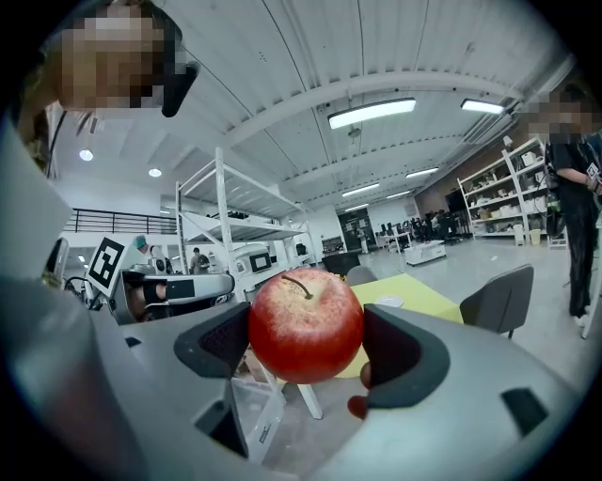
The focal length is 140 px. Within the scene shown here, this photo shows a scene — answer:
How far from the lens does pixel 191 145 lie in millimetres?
1603

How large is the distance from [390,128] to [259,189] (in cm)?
281.1

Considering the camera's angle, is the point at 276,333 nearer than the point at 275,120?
Yes

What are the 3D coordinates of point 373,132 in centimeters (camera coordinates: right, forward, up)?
(138.1, 227.0, 203.6)

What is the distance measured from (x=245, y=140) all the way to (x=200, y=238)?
1748 millimetres

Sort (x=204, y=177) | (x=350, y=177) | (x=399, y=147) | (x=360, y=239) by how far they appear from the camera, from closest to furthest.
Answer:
(x=204, y=177) < (x=399, y=147) < (x=350, y=177) < (x=360, y=239)

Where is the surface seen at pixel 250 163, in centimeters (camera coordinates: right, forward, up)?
(-96.0, 231.1, 129.9)

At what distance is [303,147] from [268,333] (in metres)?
2.97

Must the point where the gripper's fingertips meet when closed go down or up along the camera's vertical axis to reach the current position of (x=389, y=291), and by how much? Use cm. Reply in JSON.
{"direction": "down", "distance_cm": 29.4}

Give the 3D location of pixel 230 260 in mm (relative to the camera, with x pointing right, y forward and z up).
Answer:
(-450, 811, -154)

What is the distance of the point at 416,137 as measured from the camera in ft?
7.86

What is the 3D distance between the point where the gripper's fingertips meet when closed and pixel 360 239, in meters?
6.11

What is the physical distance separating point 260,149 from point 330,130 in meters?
1.28

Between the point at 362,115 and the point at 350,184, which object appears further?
the point at 350,184

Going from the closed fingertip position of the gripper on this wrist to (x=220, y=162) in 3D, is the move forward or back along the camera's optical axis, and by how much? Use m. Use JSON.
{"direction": "forward", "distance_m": 0.792}

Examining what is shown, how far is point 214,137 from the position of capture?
148.1cm

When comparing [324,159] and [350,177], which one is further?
[350,177]

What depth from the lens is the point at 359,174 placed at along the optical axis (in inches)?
158.51

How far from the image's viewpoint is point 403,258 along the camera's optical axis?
389.4 centimetres

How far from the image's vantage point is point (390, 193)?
5228 millimetres

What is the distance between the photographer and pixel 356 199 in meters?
5.65

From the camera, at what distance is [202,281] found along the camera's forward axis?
0.13 m

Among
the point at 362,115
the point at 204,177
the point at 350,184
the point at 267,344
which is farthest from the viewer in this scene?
the point at 350,184

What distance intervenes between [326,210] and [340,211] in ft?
2.04

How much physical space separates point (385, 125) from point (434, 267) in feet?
10.27

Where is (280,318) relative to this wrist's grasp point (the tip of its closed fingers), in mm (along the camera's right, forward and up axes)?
(-5, -37, 9)

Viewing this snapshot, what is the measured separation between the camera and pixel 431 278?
82.19 inches
